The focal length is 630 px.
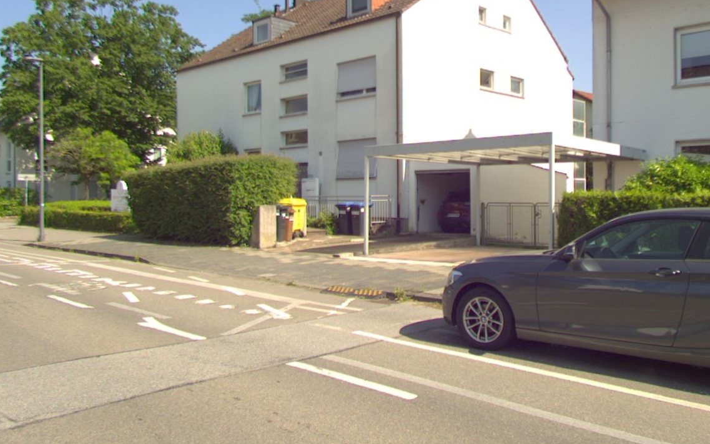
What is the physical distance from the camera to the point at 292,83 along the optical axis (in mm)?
25538

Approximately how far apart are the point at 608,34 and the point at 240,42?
57.9ft

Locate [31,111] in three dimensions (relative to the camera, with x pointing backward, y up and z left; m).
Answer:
(-46.52, 7.82, 23.21)

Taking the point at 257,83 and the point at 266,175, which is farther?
the point at 257,83

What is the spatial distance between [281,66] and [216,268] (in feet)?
53.8

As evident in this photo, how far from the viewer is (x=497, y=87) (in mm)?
25362

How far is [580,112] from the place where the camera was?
31.3 meters

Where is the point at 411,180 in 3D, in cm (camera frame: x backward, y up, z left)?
(-2153, 141, -198)

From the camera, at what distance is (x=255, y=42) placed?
89.5 feet

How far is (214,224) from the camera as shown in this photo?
728 inches

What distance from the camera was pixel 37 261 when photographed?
1274 centimetres

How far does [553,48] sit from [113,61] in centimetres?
2679

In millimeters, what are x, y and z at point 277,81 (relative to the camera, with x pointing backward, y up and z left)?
(-26296, 5763, 3208)

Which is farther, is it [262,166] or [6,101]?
[6,101]

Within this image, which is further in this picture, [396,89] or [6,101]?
[6,101]

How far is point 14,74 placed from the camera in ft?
129

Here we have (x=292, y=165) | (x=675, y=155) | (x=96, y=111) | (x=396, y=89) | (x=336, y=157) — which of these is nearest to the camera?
(x=675, y=155)

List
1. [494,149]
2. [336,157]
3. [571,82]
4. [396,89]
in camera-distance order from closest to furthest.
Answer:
1. [494,149]
2. [396,89]
3. [336,157]
4. [571,82]

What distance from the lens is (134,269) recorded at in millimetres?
11318

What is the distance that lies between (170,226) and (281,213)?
4.68 metres

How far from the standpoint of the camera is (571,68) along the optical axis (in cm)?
3026

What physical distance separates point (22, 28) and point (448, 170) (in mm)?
30407

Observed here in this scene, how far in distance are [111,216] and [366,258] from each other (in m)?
15.1
